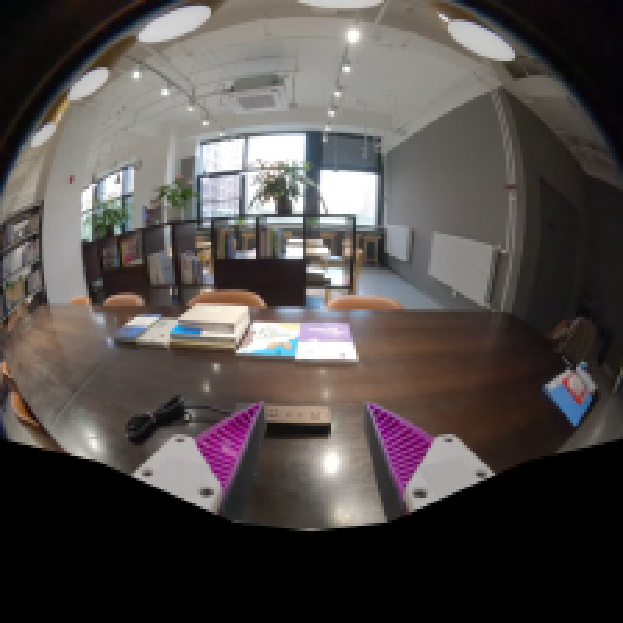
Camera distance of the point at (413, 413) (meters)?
0.533 meters

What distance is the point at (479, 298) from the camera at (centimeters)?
236.8 centimeters

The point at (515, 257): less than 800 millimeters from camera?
no

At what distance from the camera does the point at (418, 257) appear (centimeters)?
421.1 centimeters

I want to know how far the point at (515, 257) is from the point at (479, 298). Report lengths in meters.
0.752 meters

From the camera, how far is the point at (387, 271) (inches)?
227.1 inches

